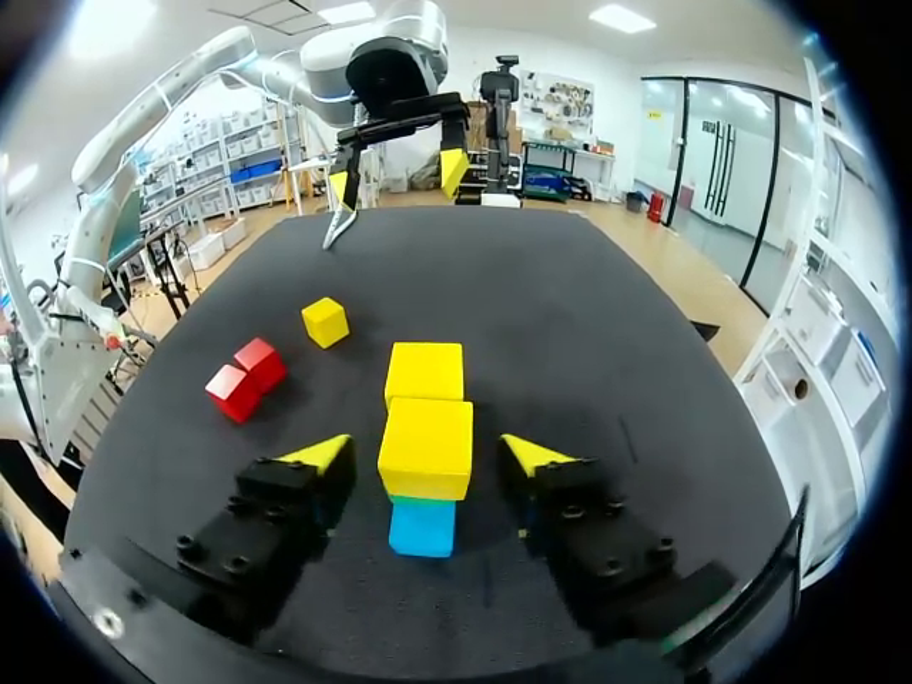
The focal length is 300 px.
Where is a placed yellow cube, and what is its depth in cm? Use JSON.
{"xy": [425, 369], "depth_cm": 12.2}
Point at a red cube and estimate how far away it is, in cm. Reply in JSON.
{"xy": [258, 356], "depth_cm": 21.1}
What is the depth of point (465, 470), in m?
0.087
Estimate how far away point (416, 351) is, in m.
0.130
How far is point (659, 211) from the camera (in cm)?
317.2
